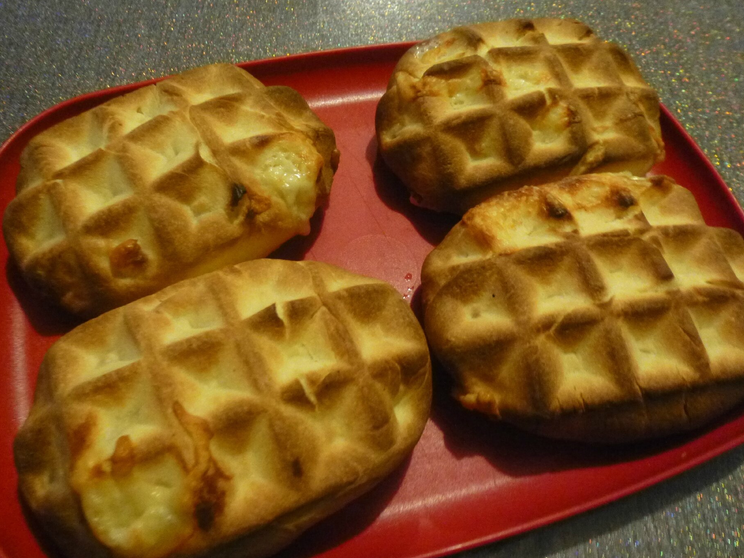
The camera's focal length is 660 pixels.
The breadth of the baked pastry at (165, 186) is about 65 millimeters.
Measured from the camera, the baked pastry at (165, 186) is 218 millimeters away.
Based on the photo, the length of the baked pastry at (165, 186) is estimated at 115 millimeters.
